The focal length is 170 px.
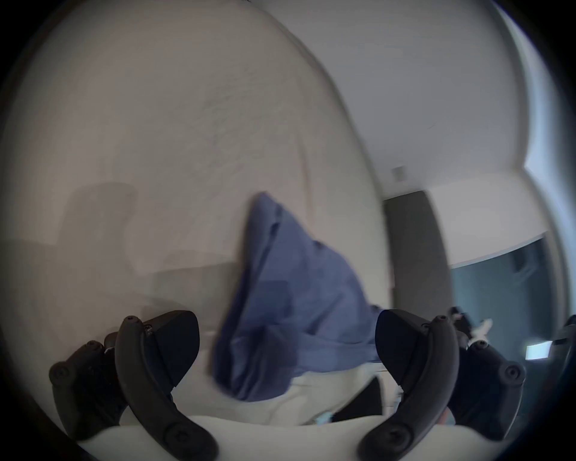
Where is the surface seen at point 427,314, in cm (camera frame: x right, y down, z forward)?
(94.8, 56.2, 80.8)

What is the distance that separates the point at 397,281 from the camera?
1.09m

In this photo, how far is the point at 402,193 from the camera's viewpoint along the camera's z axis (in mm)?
1465

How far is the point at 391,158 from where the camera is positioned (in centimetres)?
122.9

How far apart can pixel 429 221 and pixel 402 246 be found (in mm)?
351

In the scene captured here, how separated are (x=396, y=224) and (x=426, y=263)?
1.531ft

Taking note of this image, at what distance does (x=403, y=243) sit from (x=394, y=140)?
0.86 m

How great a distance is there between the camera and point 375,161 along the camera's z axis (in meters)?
1.31

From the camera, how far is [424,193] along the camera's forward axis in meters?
1.29

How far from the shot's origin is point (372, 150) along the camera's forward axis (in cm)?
123.2

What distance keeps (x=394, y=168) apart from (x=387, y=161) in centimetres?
10.7

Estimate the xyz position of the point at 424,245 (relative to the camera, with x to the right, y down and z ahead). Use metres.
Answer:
(1.095, 0.113, 1.083)

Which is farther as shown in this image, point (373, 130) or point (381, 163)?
point (381, 163)

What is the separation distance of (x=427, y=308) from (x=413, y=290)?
0.18m

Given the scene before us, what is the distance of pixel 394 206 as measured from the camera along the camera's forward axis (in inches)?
57.37

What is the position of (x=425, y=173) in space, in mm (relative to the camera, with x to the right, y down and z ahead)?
(1285, -544, 1201)

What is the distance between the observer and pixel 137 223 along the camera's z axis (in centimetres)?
6.9

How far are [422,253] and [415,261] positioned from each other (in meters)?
0.09

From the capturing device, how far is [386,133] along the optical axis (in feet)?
3.49
